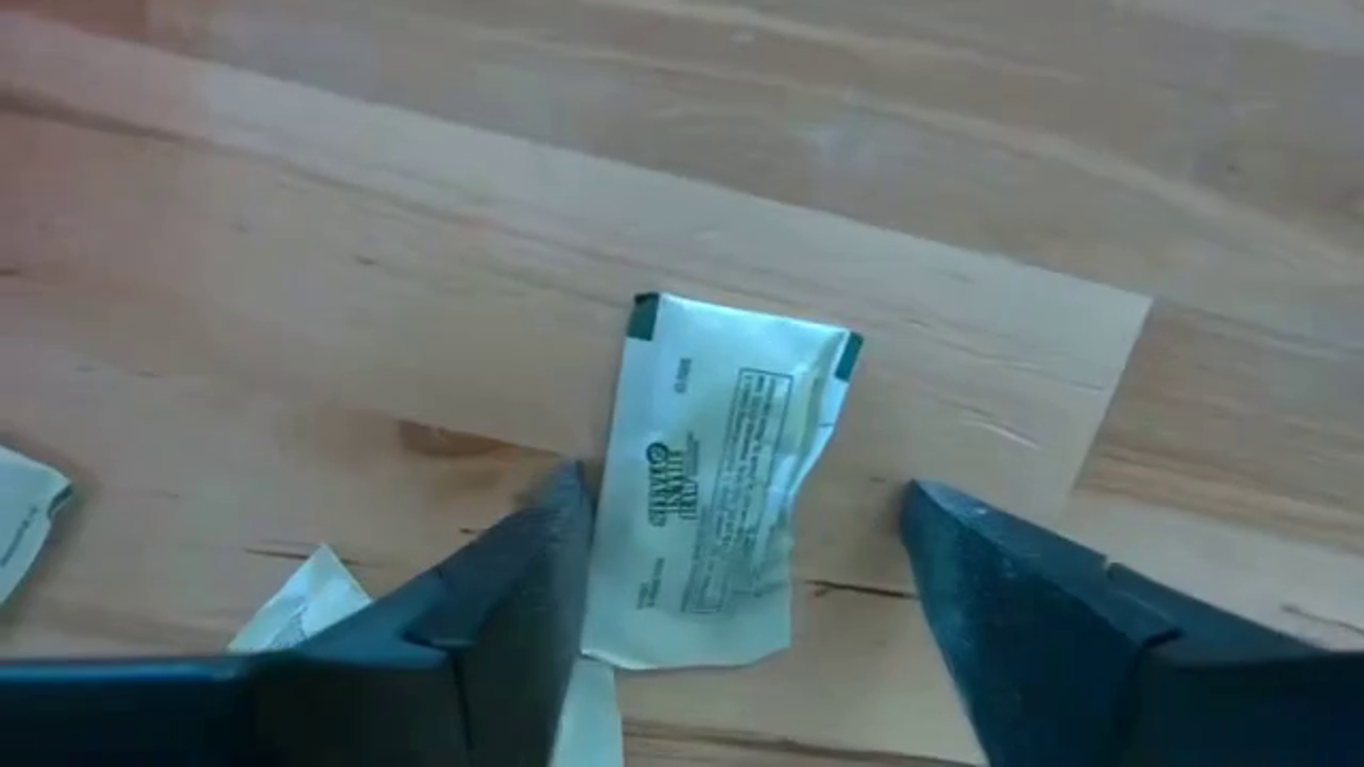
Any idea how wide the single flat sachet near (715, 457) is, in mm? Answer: 29 mm or so.
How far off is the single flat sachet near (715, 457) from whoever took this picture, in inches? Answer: It's 3.9 in away.
